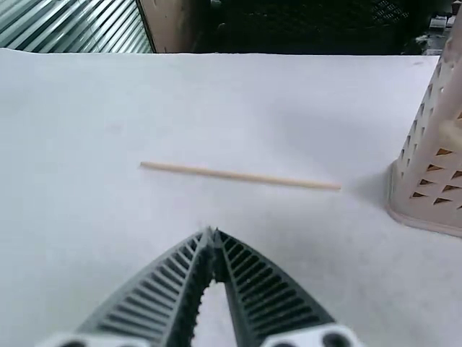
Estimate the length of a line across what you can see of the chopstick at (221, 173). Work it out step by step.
True size: about 19.1 cm
Endpoints: (140, 164), (340, 188)
Size in the image = sqrt((340 - 140)^2 + (188 - 164)^2) = 201 px
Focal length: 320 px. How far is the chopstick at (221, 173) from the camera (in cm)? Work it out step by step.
Distance = focal length * true size / size in the image = 320 * 19.1 / 201 = 30.4 cm
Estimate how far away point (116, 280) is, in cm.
25.2
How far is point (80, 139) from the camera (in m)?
0.361
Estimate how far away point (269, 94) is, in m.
0.370
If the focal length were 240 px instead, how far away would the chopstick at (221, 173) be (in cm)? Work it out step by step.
Distance = focal length * true size / size in the image = 240 * 19.1 / 201 = 22.8 cm
